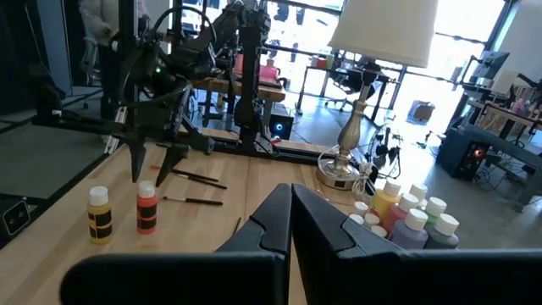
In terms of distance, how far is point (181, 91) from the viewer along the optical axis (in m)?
0.48

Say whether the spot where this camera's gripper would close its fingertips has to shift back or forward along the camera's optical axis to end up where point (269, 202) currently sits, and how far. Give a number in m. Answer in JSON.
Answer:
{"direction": "back", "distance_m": 0.023}

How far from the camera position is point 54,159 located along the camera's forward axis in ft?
6.82

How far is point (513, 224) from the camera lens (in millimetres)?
2497

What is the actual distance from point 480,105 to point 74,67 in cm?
483.5

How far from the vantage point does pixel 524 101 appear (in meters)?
3.04

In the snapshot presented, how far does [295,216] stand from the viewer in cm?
8.9

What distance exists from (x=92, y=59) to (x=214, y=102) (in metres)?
1.33

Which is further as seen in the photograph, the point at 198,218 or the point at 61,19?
the point at 61,19

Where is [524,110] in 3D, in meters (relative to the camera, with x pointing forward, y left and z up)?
(2.957, -2.772, 0.434)

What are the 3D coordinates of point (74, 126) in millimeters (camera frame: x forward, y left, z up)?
(831, 592, 73)

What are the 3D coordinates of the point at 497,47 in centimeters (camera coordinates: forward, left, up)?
(363.7, -304.9, 138.2)

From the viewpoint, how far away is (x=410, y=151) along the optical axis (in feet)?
12.59

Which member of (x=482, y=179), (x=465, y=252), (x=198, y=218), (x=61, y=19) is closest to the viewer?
(x=465, y=252)

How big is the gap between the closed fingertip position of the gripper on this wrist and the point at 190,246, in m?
0.44

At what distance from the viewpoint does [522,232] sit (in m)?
2.38

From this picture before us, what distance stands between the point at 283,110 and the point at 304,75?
186.8 centimetres

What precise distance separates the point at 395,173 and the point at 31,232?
3143 mm

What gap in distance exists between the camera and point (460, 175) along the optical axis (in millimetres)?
3262

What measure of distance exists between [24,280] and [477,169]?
13.075ft

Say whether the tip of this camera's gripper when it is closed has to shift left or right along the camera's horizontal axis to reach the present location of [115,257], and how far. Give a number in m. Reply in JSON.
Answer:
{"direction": "left", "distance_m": 0.030}

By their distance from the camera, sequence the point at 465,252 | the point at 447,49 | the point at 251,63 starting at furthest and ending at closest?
the point at 447,49 > the point at 251,63 > the point at 465,252

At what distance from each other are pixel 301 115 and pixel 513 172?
2606mm

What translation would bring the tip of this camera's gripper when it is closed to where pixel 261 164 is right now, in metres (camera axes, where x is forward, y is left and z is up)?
(0.729, 0.035, -0.024)

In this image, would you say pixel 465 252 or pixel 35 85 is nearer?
pixel 465 252

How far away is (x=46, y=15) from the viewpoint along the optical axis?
8.822 feet
